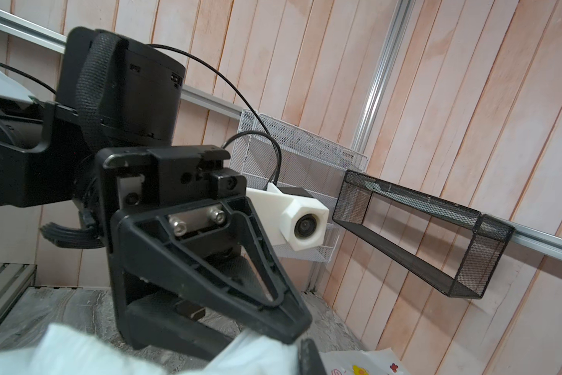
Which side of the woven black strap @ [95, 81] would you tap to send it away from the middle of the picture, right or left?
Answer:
Right
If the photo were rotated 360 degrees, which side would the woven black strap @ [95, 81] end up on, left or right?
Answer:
Left
